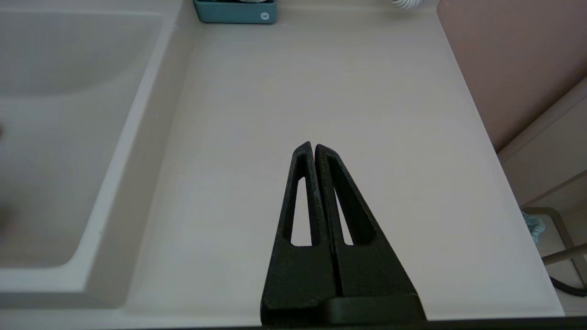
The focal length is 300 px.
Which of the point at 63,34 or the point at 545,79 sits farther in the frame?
the point at 545,79

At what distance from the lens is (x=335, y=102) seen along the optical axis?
38.1 cm

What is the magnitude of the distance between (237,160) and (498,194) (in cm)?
28.8

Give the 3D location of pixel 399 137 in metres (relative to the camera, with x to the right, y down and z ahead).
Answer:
(0.125, -0.034, 0.353)

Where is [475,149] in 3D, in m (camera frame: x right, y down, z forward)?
(0.214, -0.020, 0.346)

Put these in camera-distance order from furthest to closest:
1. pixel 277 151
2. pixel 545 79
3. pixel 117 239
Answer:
pixel 545 79, pixel 277 151, pixel 117 239

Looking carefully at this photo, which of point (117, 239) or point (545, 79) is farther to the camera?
point (545, 79)

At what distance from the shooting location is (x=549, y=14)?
516 mm

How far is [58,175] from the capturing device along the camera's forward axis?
0.360 meters

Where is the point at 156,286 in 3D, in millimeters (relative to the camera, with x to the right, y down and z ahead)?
(-123, 107, 260)

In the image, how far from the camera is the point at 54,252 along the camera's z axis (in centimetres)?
30.1

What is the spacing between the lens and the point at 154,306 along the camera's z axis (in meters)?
0.251

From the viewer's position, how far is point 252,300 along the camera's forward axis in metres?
0.255

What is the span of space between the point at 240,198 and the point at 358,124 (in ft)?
0.550

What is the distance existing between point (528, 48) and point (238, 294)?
0.684 meters

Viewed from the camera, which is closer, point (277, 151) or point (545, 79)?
point (277, 151)

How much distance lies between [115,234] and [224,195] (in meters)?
0.104

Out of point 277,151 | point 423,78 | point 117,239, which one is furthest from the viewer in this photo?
point 423,78

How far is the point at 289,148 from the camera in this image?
343 millimetres

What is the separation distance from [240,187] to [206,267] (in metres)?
0.087

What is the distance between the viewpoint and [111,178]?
0.241 meters

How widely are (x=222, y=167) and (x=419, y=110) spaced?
25.6cm

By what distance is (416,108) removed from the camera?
378 mm
